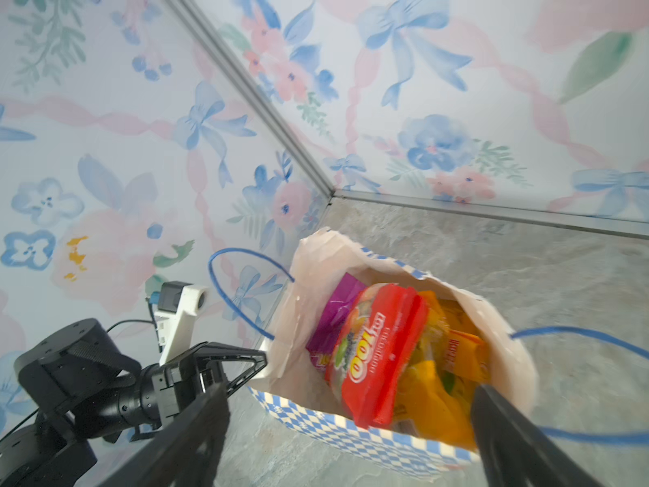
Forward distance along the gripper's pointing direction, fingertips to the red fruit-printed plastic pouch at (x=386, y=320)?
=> 162mm
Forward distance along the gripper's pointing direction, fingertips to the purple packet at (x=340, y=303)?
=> 292mm
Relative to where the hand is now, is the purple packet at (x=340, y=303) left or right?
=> left
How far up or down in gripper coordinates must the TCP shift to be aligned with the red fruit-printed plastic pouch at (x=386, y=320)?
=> down by 109mm
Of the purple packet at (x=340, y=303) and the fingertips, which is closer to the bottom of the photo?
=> the fingertips
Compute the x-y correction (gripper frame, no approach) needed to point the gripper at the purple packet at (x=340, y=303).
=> left by 26mm, down by 189mm
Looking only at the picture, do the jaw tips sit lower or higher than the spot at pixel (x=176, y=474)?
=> higher
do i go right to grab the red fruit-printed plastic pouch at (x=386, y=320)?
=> yes
